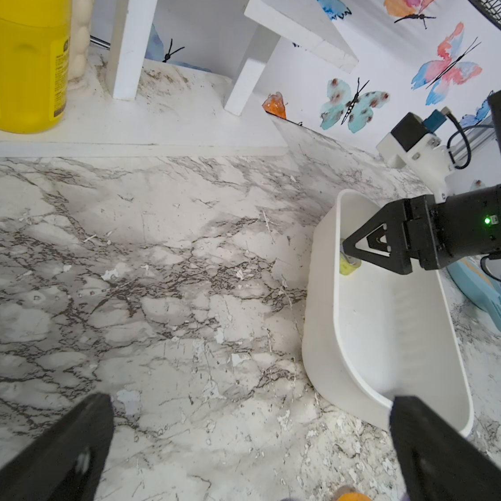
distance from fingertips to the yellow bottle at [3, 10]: 0.239 meters.
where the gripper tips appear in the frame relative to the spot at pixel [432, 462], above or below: Above.
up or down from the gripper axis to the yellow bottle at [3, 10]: Up.
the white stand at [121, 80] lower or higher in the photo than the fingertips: Higher.
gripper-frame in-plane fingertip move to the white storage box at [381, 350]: Right by 0.147 meters, down by 0.168 meters.
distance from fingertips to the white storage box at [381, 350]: 0.290 meters.
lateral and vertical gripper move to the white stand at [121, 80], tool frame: Left by 0.132 meters, up by 0.087 meters.
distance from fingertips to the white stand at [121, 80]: 0.318 meters.
